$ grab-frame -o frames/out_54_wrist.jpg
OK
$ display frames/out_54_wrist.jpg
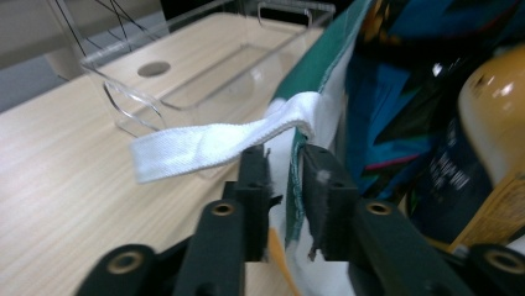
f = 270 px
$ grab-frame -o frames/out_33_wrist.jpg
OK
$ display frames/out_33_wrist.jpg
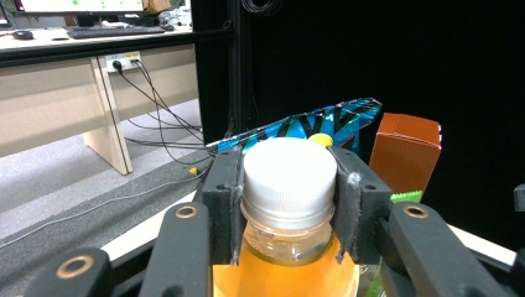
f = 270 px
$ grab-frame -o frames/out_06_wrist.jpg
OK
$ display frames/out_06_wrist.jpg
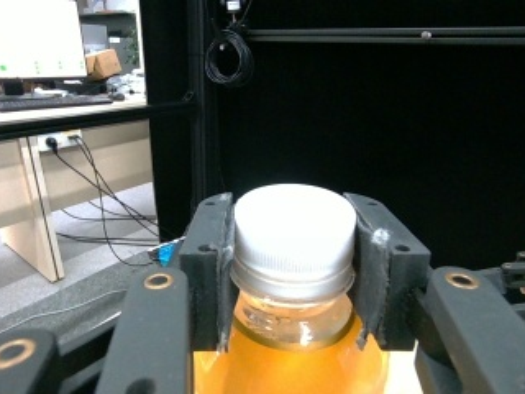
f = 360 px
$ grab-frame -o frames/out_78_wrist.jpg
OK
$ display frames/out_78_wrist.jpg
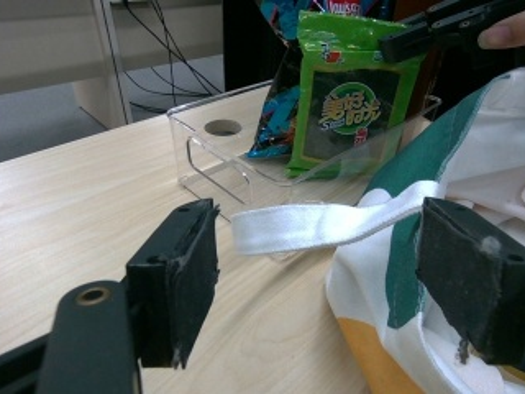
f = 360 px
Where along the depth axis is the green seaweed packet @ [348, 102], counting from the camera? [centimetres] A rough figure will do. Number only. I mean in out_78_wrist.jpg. 32
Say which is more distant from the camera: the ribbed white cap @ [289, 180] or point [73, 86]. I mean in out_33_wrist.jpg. point [73, 86]
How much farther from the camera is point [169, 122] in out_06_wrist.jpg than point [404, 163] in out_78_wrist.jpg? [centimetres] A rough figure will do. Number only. 111
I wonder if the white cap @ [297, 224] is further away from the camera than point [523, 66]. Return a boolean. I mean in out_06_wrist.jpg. False
